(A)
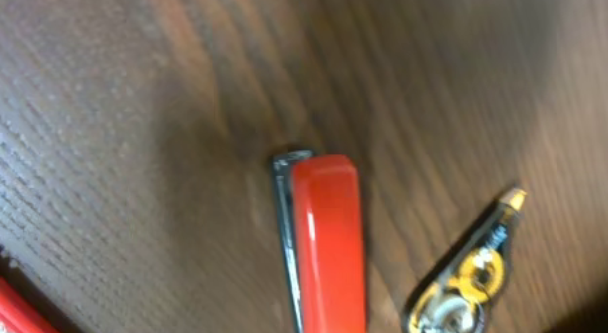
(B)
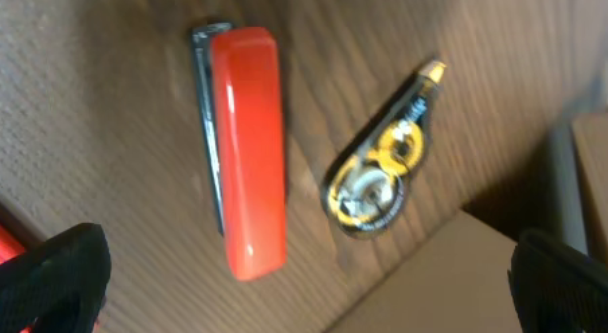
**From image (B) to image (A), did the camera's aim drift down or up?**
Up

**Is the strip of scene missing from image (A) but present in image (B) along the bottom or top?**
Bottom

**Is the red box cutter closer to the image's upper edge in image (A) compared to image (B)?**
No

